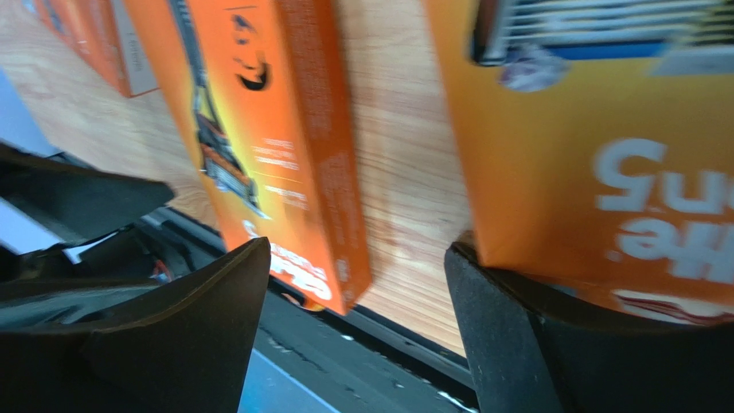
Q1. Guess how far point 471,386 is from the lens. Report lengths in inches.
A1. 7.9

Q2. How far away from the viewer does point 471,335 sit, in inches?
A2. 5.0

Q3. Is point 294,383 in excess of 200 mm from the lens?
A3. yes

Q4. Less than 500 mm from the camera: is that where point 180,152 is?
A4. yes

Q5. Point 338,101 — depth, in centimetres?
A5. 14.1

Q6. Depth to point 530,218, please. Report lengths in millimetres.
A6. 98

